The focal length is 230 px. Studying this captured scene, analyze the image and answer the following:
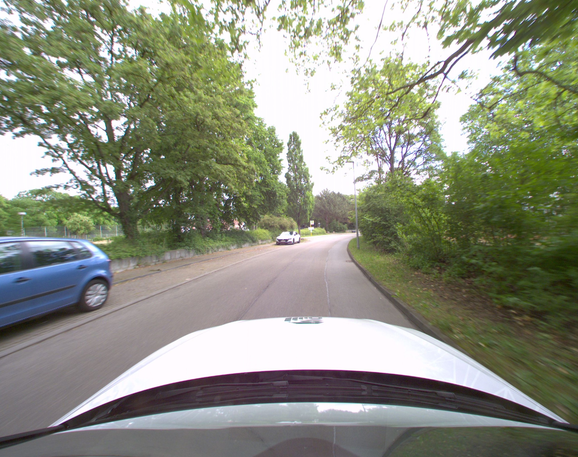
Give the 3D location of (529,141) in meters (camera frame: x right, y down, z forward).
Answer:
(4.13, -1.47, 3.75)

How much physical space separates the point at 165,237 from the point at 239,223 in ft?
35.8

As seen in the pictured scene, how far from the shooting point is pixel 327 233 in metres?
61.5

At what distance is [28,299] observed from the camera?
356 centimetres

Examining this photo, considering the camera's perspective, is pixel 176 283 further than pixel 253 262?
No

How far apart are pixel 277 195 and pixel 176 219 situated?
8995mm

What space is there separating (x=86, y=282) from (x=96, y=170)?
6665 mm

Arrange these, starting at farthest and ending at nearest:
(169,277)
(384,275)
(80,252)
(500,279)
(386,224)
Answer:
(386,224) → (169,277) → (384,275) → (80,252) → (500,279)

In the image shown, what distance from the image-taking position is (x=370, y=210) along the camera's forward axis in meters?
15.4

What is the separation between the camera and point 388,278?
6200 millimetres

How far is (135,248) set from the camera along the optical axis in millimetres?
10214

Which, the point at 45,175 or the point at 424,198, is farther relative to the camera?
the point at 45,175

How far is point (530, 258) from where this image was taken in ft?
11.4

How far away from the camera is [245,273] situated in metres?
8.33

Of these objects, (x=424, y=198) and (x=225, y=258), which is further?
(x=225, y=258)

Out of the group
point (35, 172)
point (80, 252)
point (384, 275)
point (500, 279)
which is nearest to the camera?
point (500, 279)

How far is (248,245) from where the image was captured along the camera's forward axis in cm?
2176

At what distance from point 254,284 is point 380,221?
9657mm

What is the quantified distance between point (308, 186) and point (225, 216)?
39.5ft

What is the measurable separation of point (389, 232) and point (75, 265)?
1173 cm

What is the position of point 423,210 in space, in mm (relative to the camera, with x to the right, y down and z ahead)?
(4943, -643, 8183)

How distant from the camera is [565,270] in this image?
9.77 ft

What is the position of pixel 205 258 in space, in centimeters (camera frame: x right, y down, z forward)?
(-446, 159, 1274)
